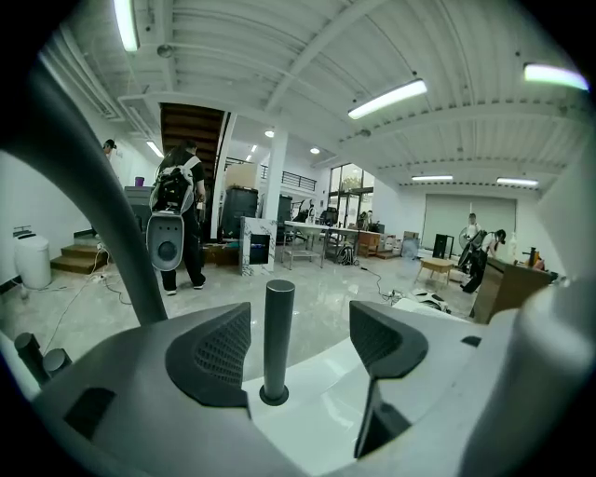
- Let me check the distance from the surface at [297, 262] to the surface at [332, 176].
- 14.5 feet
- how far is the surface at [254, 212] from the surface at [328, 155] in real life
- 14.6 feet
- How far is the surface at [332, 176] from where the picture was taken?
- 18.4 feet
- Compute the depth of the surface at [297, 262] in camera coordinates.
- 9.1 feet
- Let me know the depth of the surface at [374, 276].
- 7.9 feet
- Please report the distance between the lens and the surface at [254, 212].
- 8.0 feet
- How far off is the surface at [285, 277] from whoever took this picture?
- 6.5 feet
- So how far away from us is the surface at [414, 156] in this picture?
- 8.7 feet
